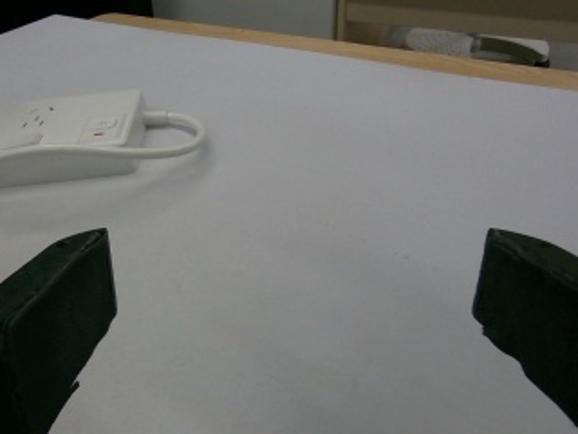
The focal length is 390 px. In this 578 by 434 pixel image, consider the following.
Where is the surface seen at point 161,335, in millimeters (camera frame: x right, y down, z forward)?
(-57, 53, 173)

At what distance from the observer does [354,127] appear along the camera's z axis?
30.0 centimetres

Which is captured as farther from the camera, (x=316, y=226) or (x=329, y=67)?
(x=329, y=67)

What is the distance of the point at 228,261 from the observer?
20.5 cm

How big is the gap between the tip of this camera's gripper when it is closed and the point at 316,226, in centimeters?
11.1

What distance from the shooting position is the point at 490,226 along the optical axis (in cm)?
21.9

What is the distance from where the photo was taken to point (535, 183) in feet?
0.805

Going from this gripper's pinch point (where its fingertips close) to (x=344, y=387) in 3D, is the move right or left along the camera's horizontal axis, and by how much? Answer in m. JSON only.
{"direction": "right", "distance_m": 0.022}

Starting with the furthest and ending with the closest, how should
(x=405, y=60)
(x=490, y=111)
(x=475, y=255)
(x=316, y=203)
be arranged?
(x=405, y=60) → (x=490, y=111) → (x=316, y=203) → (x=475, y=255)

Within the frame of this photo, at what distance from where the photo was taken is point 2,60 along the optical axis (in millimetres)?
449

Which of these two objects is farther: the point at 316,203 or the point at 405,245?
the point at 316,203

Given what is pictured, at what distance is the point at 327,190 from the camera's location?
9.67 inches

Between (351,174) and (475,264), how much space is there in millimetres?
92

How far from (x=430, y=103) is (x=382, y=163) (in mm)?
96

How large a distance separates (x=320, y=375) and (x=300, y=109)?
8.84 inches

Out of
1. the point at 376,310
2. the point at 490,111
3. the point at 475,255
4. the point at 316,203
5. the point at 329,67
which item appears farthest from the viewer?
the point at 329,67

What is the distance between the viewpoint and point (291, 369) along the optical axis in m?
0.161

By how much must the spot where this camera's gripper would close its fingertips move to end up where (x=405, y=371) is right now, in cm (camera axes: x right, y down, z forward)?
(4.6, 5.5, 4.7)

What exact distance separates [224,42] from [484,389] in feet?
1.410

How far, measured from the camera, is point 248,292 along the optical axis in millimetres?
190

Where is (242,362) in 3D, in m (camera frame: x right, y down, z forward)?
(-0.019, 0.061, 0.163)

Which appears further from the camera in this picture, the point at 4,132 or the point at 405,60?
the point at 405,60

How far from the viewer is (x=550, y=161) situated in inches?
10.29

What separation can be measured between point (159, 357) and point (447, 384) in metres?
0.117

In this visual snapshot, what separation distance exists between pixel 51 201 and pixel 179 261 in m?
0.111

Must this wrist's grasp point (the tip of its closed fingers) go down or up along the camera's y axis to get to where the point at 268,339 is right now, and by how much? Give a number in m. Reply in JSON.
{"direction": "down", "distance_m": 0.047}

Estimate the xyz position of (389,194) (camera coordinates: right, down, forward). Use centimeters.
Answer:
(6.0, -1.4, 24.2)
